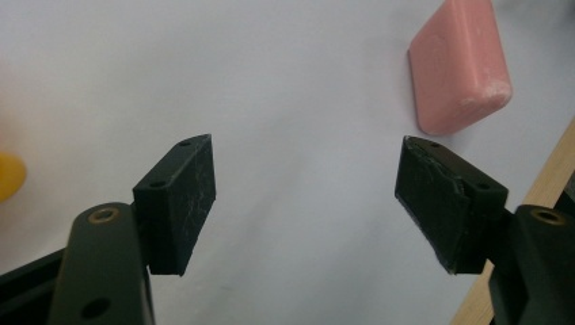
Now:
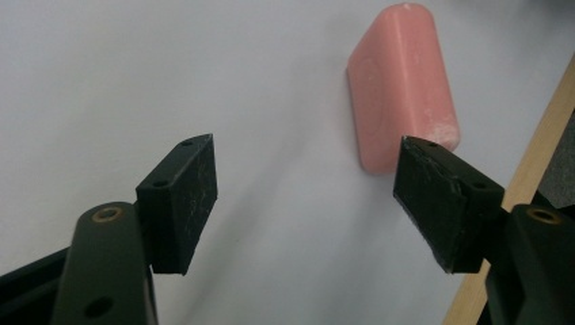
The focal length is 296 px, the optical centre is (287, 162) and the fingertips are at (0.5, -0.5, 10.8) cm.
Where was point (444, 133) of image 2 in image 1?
[499, 87]
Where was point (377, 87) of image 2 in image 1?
[442, 55]
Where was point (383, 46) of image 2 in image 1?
[449, 23]
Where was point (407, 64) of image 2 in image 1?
[470, 34]
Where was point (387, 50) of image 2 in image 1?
[453, 25]
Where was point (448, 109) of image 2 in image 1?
[502, 69]
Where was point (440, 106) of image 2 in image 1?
[496, 66]
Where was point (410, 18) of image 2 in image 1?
[473, 1]
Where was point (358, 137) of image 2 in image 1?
[417, 103]
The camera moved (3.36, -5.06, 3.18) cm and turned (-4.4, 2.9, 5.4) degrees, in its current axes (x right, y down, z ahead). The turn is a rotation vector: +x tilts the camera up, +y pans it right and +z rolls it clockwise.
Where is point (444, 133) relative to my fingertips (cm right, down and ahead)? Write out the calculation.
Match in image 1: (499, 87)
Lens distortion: small
Without the rotation = (499, 87) rotated by (4.4, -2.9, -5.4) degrees = (473, 46)
Shift in y = 46 - 133 = -87 px
Pixels from centre = 46 - 162 = -116 px
Depth = (focal length × move down - pixels from centre × move ahead) / shift = (296 × (-5.06) - (-116) × 3.18) / (-87) = (-1497.76 - (-368.88)) / (-87) = -1128.88 / (-87) = 13.0 cm
Right of the camera = (x - centre x) × depth / focal length = (444 - 287) × 13.0 / 296 = 6.9 cm
Down from the camera = (y - centre y) × depth / focal length = (133 - 162) × 13.0 / 296 = -1.3 cm
From the fingertips = (right, down, depth) - fingertips = (6.9, -1.3, 13.0) - (0.5, -0.5, 10.8) = (6.4, -0.8, 2.2) cm
Would closing now pinch that exact spot? no
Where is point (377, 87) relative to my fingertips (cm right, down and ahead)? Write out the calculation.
Match in image 1: (442, 55)
Lens distortion: small
Without the rotation = (442, 55) rotated by (4.4, -2.9, -5.4) degrees = (416, 18)
Shift in y = 18 - 87 = -69 px
Pixels from centre = 18 - 162 = -144 px
Depth = (focal length × move down - pixels from centre × move ahead) / shift = (296 × (-5.06) - (-144) × 3.18) / (-69) = (-1497.76 - (-457.92)) / (-69) = -1039.84 / (-69) = 15.1 cm
Right of the camera = (x - centre x) × depth / focal length = (377 - 287) × 15.1 / 296 = 4.6 cm
Down from the camera = (y - centre y) × depth / focal length = (87 - 162) × 15.1 / 296 = -3.8 cm
From the fingertips = (right, down, depth) - fingertips = (4.6, -3.8, 15.1) - (0.5, -0.5, 10.8) = (4.1, -3.3, 4.3) cm
Would closing now pinch that exact spot? no
